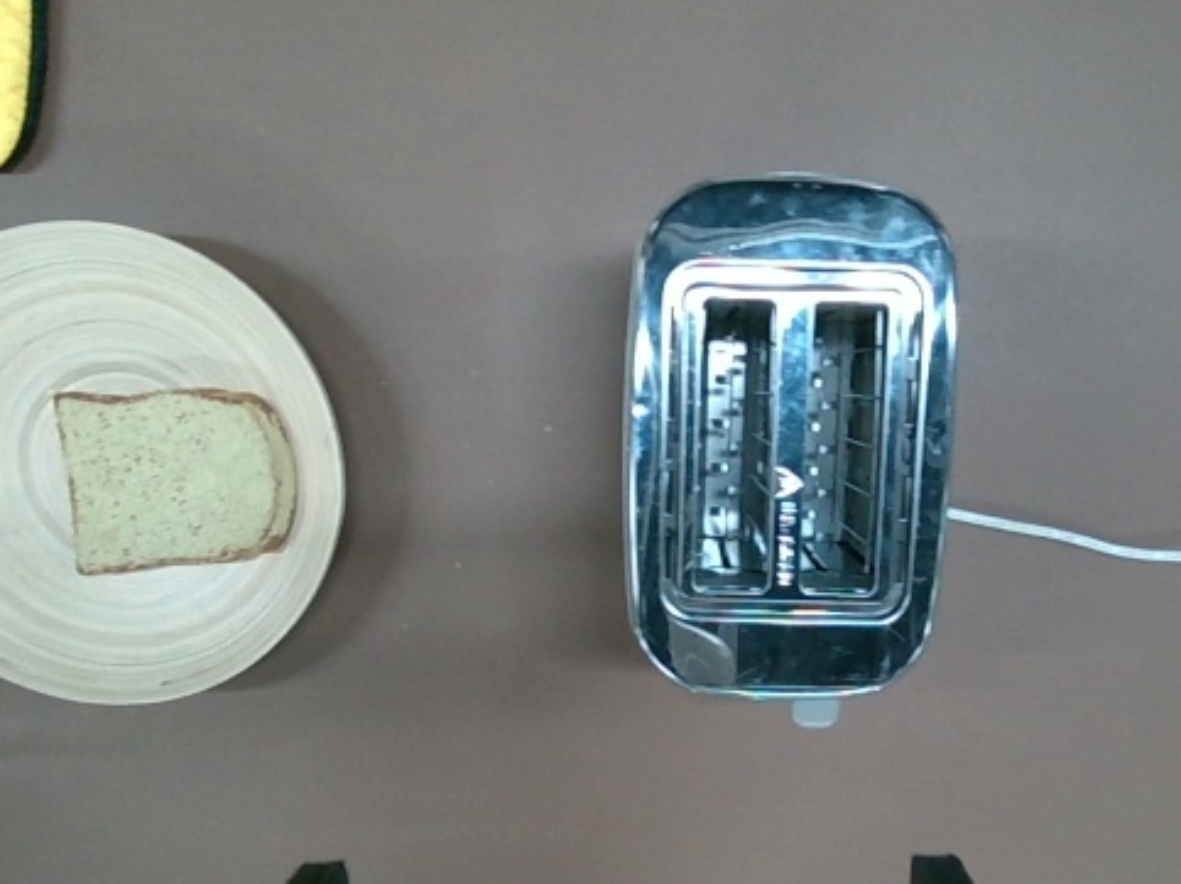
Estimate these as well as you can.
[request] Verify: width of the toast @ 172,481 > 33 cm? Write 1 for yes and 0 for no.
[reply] 0
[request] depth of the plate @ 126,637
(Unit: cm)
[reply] 61.7 cm
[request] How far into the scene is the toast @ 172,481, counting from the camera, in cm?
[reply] 59.4 cm
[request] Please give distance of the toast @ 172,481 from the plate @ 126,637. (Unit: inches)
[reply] 4.5 in
